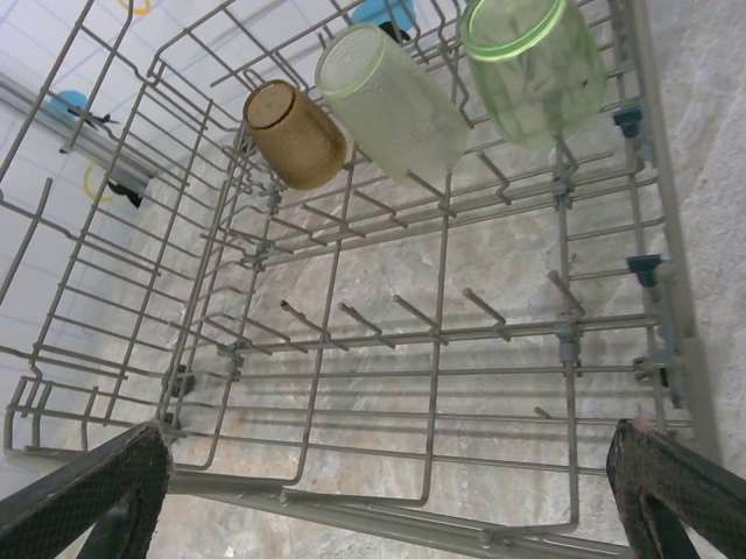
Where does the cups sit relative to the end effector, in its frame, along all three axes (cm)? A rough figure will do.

Left by 7 cm / up by 2 cm / forward by 32 cm

